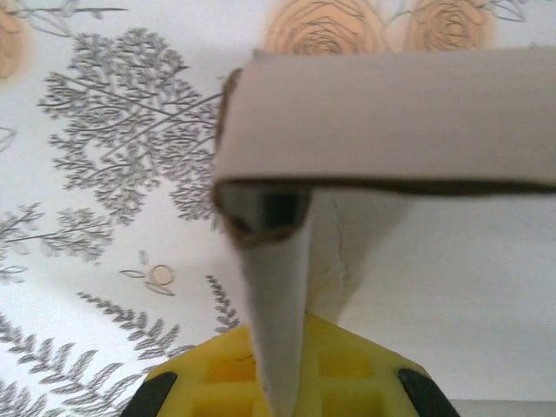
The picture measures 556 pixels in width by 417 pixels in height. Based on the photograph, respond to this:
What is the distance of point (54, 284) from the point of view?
4.43 inches

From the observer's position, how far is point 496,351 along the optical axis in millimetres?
145

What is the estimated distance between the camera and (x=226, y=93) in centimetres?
10.8

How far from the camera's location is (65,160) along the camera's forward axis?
4.20 inches

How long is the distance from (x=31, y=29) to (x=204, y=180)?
0.067 metres

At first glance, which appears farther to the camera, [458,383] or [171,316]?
[458,383]

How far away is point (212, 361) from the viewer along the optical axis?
0.069 m

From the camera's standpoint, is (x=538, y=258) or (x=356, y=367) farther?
(x=538, y=258)

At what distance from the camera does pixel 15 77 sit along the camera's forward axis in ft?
0.333

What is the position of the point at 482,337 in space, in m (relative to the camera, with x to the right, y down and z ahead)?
(0.087, 0.055, 0.144)

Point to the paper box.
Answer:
(391, 122)

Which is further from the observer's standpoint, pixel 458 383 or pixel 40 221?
pixel 458 383

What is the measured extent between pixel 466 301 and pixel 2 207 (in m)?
0.175

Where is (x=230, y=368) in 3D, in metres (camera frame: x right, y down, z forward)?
(-0.011, 0.034, 0.073)

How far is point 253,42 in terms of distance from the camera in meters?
0.107

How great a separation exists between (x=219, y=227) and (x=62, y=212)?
0.051m

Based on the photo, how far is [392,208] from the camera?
0.441 ft

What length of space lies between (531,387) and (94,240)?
0.607ft
